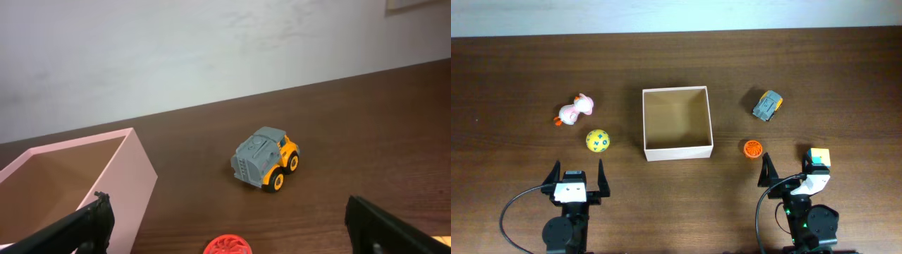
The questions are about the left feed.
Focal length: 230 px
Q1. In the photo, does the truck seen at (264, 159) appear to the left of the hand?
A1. no

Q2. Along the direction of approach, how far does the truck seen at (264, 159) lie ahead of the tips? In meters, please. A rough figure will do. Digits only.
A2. 0.17

